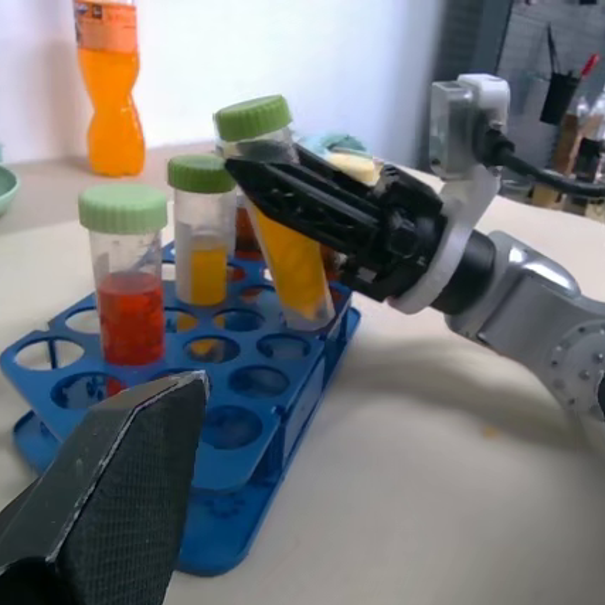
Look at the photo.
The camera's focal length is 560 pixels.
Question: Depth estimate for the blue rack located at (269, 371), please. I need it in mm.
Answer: approximately 259 millimetres

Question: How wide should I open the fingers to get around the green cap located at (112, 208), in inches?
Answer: approximately 1.3 inches

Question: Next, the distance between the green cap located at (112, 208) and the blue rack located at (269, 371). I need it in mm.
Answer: approximately 97 millimetres

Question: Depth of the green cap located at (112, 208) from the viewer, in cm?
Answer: approximately 20.9 centimetres

